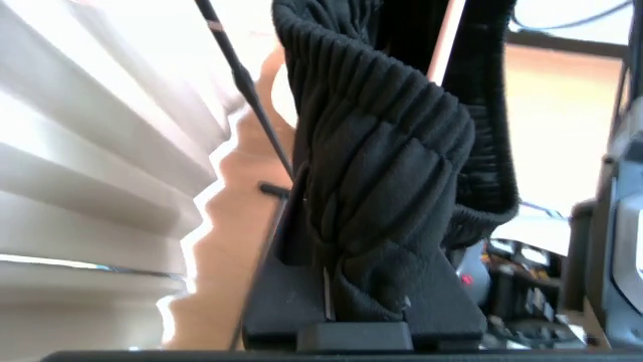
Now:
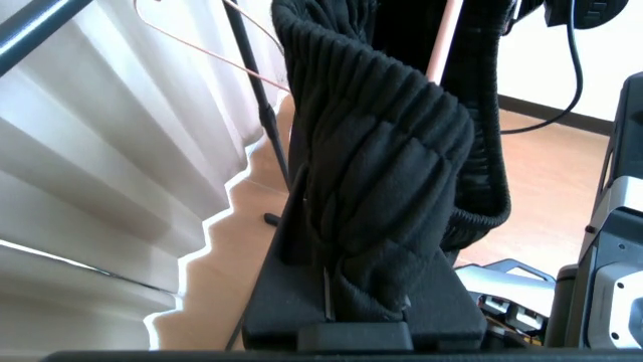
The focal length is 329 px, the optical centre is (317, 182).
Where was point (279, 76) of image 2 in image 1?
[252, 36]
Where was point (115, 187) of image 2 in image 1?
[96, 181]
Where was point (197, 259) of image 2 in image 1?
[200, 240]
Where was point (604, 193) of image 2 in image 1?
[621, 120]
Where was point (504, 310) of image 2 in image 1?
[511, 249]
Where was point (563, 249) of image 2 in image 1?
[564, 178]
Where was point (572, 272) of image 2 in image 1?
[588, 208]
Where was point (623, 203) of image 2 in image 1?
[641, 126]
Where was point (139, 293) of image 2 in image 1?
[147, 282]
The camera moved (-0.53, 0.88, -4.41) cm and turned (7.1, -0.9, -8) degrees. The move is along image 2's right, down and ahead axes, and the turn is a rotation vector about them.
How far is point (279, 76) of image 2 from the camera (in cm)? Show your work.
Same point in image 1: (252, 36)
Lens distortion: small
Corrected for the turn = (252, 36) rotated by (-7.1, 0.9, 8) degrees = (277, 76)
Shift in x = 277 - 279 = -2 px, too small to triangulate
Depth by eye ≈ 162.3 cm
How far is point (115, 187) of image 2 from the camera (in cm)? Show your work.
Same point in image 1: (96, 181)
Lens distortion: small
Corrected for the turn = (96, 181) rotated by (-7.1, 0.9, 8) degrees = (103, 191)
Shift in x = 103 - 115 = -12 px
Pixels from centre = 103 - 317 = -214 px
Depth = (focal length · move right - pixels from centre · move ahead) / shift = (329 · (-0.53) - (-214) · (-4.41)) / (-12) = (-174.37 - 943.74) / (-12) = -1118.11 / (-12) = 93.2 cm
